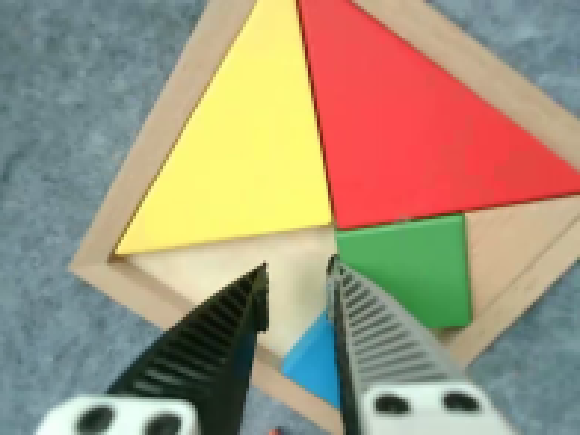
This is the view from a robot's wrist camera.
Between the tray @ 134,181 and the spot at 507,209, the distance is 10.6 cm.
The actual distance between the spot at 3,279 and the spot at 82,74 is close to 8.0 cm.
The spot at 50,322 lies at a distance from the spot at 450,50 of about 15.7 cm.
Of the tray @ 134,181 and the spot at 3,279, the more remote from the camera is the spot at 3,279.
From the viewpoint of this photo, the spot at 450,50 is 10.2 cm away.
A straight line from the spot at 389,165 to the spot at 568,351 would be 8.8 cm long.
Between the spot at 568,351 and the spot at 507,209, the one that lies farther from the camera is the spot at 568,351.
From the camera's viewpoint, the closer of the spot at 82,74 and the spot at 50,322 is the spot at 82,74.
